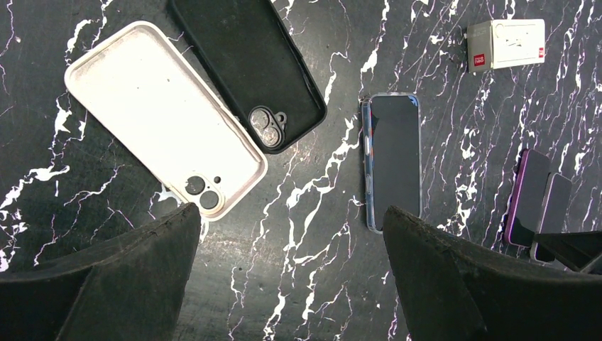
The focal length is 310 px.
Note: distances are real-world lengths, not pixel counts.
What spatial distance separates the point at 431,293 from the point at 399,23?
31.4cm

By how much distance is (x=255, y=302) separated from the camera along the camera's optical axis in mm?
291

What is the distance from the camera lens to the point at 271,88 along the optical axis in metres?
0.269

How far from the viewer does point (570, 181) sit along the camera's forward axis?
0.527 meters

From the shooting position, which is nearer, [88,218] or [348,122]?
[88,218]

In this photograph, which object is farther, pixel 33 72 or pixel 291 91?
pixel 291 91

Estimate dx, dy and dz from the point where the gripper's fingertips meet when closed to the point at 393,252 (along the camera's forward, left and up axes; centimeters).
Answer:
(-1.5, -4.5, -1.7)

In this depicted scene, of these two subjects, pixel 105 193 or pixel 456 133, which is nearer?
pixel 105 193

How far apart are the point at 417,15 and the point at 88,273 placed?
1.253 feet

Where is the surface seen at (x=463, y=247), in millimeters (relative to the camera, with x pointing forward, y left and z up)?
(90, -50, -22)

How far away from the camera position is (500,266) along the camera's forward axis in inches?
2.87

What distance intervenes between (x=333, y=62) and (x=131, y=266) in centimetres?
26.5

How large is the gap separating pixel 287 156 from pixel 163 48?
135 mm

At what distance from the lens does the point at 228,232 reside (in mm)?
272

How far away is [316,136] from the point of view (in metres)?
0.300

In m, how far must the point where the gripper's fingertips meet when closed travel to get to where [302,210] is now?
0.154

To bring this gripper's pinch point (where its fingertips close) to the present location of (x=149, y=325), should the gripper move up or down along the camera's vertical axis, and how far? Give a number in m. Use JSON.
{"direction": "down", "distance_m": 0.031}

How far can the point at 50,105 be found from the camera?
20.7 cm

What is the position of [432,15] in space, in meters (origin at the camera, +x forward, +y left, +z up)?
(0.348, -0.157, 0.181)

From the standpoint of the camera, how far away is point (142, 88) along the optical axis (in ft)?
0.744

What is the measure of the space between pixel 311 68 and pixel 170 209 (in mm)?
178

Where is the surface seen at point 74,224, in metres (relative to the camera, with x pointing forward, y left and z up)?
(0.221, 0.161, -0.037)

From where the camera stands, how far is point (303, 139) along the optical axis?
294mm

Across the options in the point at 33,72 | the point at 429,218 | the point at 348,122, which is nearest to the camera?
the point at 33,72

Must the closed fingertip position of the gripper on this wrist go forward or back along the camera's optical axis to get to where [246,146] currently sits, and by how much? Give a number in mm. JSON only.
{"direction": "forward", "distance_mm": 115}

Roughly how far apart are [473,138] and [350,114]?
0.656 feet

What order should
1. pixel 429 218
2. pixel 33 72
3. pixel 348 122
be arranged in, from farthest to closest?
pixel 429 218, pixel 348 122, pixel 33 72
